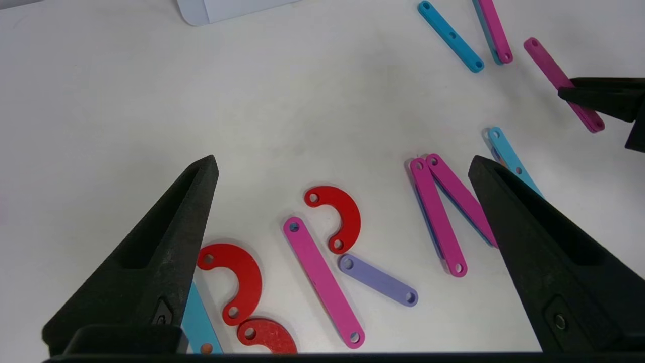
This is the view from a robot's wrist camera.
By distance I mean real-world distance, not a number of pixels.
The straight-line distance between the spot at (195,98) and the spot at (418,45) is 28 centimetres.
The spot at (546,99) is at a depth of 43 centimetres.
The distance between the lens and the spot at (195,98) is 32 centimetres.
